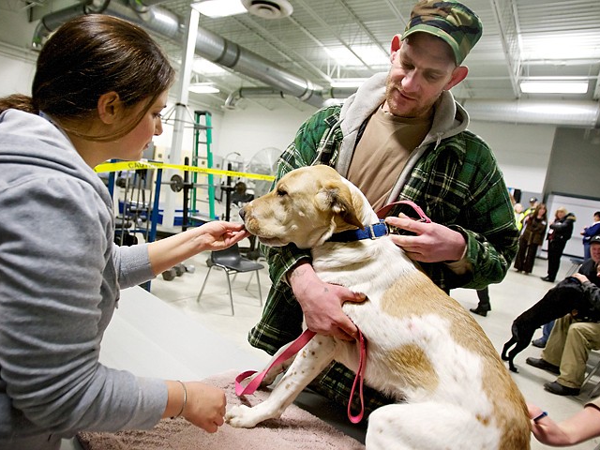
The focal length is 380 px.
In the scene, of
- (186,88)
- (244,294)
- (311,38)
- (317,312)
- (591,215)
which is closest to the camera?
(317,312)

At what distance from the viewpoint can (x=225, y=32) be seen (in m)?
10.8

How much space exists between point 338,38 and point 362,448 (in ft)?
31.1

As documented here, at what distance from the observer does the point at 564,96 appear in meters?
11.7

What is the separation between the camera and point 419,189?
1362mm

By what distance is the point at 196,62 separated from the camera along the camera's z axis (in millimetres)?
12922

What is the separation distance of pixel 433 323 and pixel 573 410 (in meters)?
3.50

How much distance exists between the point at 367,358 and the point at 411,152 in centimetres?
75

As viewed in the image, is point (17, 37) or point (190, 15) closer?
point (190, 15)

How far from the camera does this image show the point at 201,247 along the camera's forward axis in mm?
1337

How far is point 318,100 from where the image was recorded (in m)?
12.3

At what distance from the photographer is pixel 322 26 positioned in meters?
9.36

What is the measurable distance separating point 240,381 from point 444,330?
75 cm

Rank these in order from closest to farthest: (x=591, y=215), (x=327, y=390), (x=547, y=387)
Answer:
(x=327, y=390) → (x=547, y=387) → (x=591, y=215)

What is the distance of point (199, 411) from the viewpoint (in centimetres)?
83

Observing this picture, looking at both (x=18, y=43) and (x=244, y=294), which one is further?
(x=18, y=43)

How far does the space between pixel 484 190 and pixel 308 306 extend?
764mm

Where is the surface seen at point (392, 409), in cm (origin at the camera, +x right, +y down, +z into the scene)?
(25, 51, 106)

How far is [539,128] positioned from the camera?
1284cm

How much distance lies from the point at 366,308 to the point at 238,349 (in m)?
0.83

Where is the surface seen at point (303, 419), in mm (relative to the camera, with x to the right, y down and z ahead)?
(10, 675, 1319)

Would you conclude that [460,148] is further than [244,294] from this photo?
No

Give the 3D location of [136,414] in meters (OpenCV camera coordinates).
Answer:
(-0.32, 0.37, 0.73)
